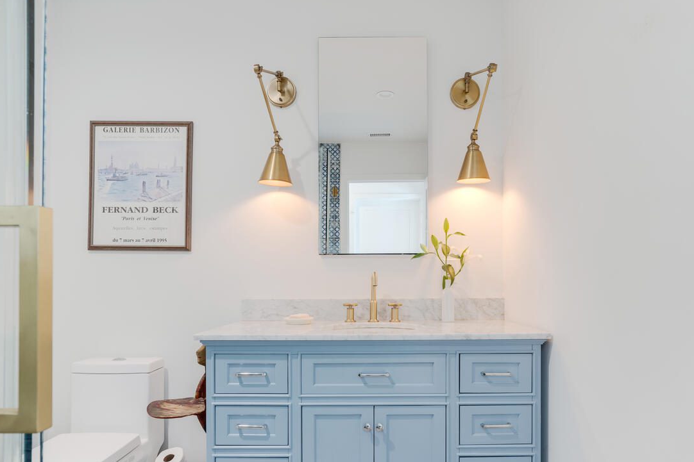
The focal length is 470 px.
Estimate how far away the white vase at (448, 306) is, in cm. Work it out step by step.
Opposite edges: (448, 287), (447, 322)
Real size ≈ 17.0 cm
Size in pixels = sqrt((448 - 447)^2 + (322 - 287)^2) = 35 px
Depth = focal length * real size / size in pixels = 470 * 17.0 / 35 = 228.3 cm
